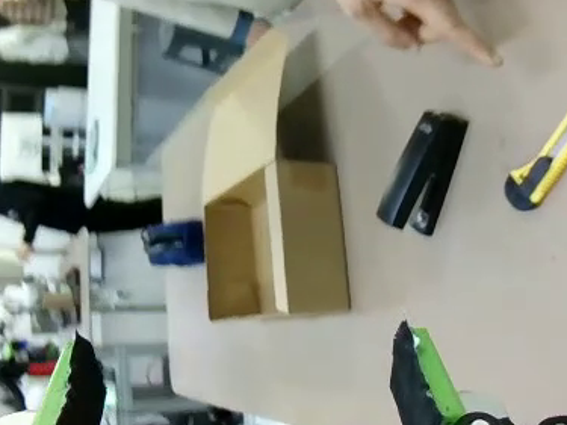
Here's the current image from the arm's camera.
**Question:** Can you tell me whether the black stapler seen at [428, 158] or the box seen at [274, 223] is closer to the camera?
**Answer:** That would be the black stapler.

